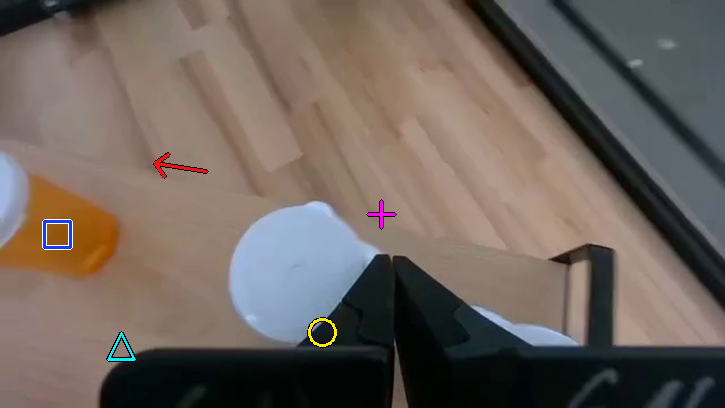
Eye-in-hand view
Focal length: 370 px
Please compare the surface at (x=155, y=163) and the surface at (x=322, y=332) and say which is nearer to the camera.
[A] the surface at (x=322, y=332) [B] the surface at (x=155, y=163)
A

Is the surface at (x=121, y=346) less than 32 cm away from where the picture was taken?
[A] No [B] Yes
B

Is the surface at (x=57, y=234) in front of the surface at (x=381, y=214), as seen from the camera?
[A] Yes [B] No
A

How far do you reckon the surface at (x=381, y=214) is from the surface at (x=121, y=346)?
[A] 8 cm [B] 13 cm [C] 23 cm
C

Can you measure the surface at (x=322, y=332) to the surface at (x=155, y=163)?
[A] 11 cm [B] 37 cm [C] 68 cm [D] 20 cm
B

